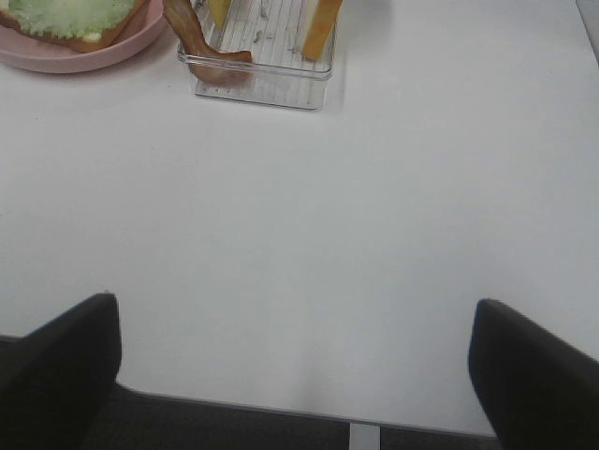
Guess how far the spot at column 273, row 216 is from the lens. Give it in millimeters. approximately 372 mm
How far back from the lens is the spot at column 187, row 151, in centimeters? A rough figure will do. approximately 40 cm
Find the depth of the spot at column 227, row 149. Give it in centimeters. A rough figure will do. approximately 40 cm
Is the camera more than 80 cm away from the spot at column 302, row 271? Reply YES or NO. NO
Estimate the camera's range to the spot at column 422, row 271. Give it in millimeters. approximately 355 mm
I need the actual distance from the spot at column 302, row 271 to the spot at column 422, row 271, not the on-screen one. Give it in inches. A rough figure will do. approximately 4 in
